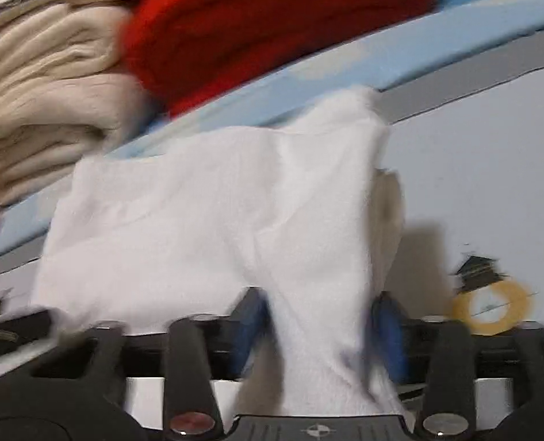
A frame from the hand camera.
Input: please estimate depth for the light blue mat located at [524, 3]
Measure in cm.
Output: Approximately 50.2 cm.
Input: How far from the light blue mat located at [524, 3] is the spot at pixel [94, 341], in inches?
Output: It comes to 26.8 in.
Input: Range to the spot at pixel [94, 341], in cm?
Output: Somewhere near 8.7 cm.
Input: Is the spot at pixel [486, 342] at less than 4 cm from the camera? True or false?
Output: false
